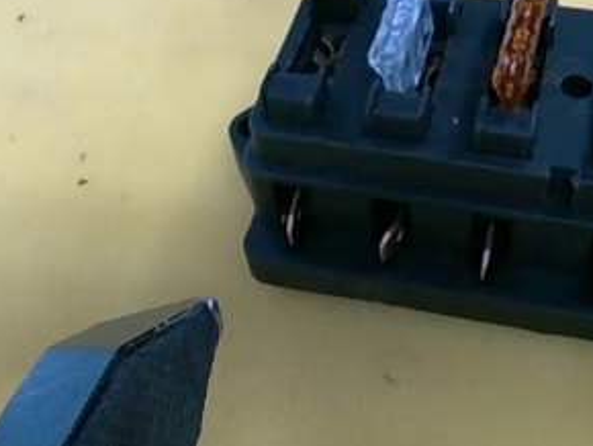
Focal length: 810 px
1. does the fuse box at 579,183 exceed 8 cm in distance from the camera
Yes
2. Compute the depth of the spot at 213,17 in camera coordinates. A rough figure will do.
Somewhere near 18 cm.
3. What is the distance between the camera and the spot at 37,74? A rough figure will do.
The depth is 17 cm.
